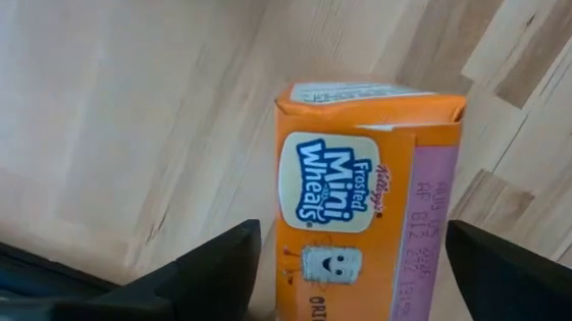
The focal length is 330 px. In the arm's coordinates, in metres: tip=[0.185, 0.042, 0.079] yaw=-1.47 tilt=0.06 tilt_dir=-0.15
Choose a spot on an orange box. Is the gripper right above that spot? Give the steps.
Orange box: at (368, 135)
Spot straight below the gripper: (359, 236)
Offset right in the image ≈ -0.002 m
Offset up in the image ≈ 0.038 m
Image right, in the arm's axes = (cos(yaw), sin(yaw)) = (cos(-1.47), sin(-1.47)) = (0.101, -0.995)
Image up, in the arm's axes = (-sin(yaw), cos(yaw)) = (0.995, 0.101)
Move = offset right * image right + offset up * image up = -0.002 * (0.101, -0.995) + 0.038 * (0.995, 0.101) = (0.038, 0.006) m
Target = tip + move = (0.185, 0.042) + (0.038, 0.006) = (0.223, 0.048) m
Length of the move = sqrt(0.038^2 + 0.006^2) = 0.038 m
Lined up (within 0.02 m)? 0.038 >= 0.02, so no
